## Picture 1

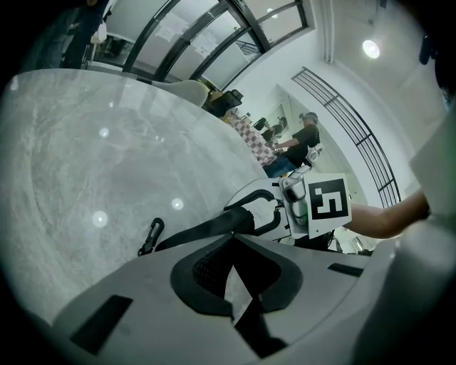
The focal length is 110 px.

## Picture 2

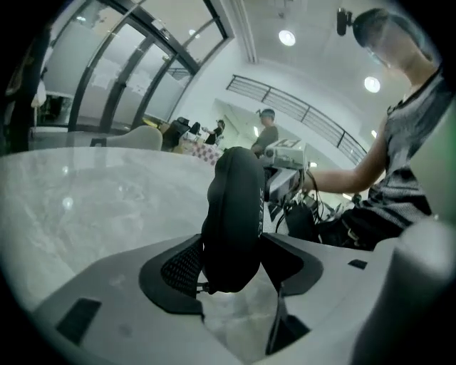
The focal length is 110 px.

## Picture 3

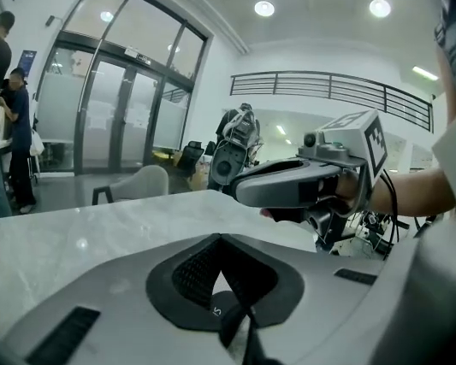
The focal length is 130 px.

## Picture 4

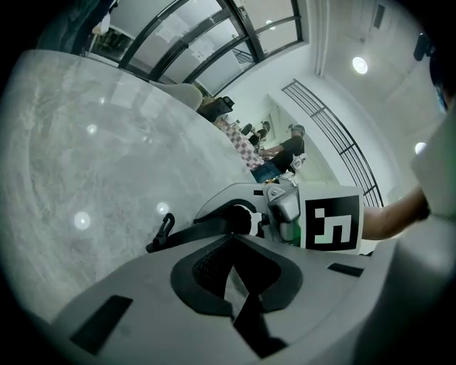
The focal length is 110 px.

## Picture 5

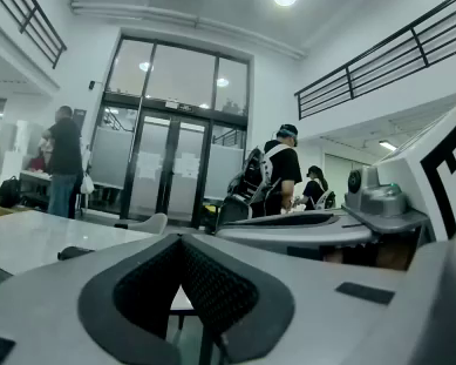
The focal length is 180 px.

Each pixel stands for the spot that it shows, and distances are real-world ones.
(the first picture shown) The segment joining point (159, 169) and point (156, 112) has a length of 19.2 cm.
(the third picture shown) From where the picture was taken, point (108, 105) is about 163.9 cm away.
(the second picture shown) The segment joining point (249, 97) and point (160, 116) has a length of 290.2 cm.
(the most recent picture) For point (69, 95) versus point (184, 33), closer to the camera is point (69, 95).
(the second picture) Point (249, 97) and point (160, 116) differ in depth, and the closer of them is point (160, 116).
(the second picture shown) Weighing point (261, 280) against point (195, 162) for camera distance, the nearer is point (261, 280).
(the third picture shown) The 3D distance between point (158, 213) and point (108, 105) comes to 283.0 cm.
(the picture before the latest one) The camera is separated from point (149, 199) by 12.5 cm.
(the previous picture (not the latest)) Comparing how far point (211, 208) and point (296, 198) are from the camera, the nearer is point (296, 198).
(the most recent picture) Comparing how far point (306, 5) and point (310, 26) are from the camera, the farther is point (310, 26).
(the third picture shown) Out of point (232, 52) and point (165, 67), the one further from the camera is point (232, 52).
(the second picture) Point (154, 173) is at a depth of 32.2 cm.
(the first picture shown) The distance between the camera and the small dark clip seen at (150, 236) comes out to 10.6 cm.
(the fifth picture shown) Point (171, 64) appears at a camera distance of 341.8 cm.
